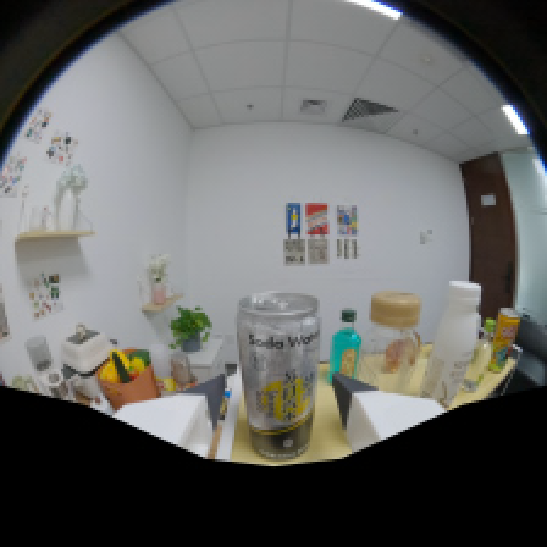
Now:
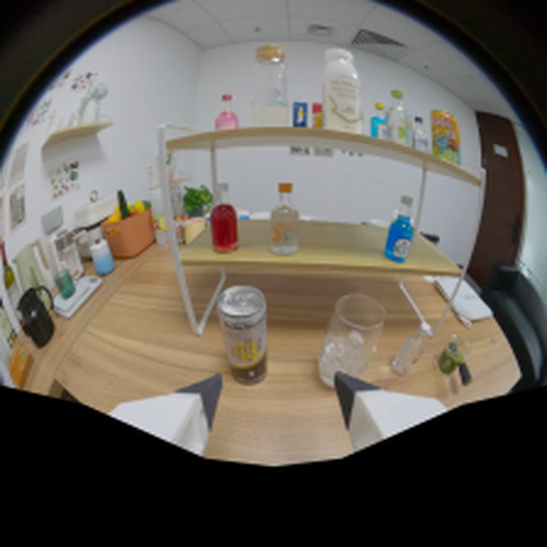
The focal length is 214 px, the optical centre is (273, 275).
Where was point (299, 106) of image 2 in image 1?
[292, 208]
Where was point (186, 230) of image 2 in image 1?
hidden
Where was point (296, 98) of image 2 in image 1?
[289, 198]
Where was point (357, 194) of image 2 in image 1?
[354, 298]
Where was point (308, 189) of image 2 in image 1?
hidden
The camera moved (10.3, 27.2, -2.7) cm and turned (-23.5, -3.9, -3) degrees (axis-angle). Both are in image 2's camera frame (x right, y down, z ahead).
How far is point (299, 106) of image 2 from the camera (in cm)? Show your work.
In image 1: (292, 208)
Lens distortion: too large to triangulate
Estimated depth ≈ 147.6 cm
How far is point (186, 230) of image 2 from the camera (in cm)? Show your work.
In image 1: hidden, so can't triangulate
Estimated depth ≈ 68.2 cm
